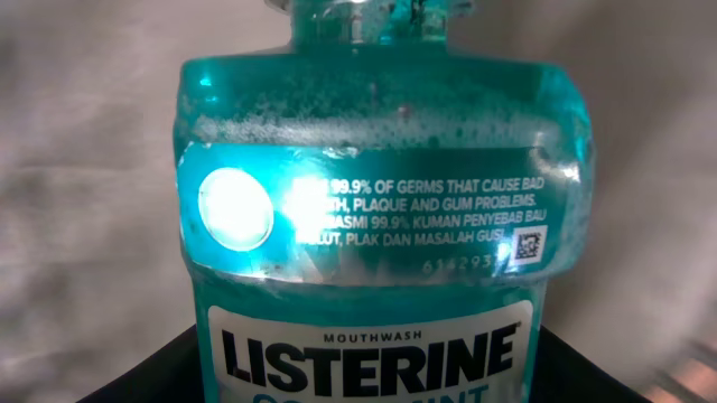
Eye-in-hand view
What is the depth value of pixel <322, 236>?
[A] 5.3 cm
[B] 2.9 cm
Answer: [A] 5.3 cm
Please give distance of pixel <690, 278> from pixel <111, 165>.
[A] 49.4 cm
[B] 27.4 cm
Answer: [B] 27.4 cm
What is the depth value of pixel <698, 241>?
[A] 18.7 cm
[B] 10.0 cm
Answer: [A] 18.7 cm
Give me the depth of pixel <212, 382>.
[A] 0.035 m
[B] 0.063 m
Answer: [B] 0.063 m
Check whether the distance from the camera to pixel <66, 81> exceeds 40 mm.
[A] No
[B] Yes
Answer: [B] Yes
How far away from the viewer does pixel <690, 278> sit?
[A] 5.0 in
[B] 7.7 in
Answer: [B] 7.7 in
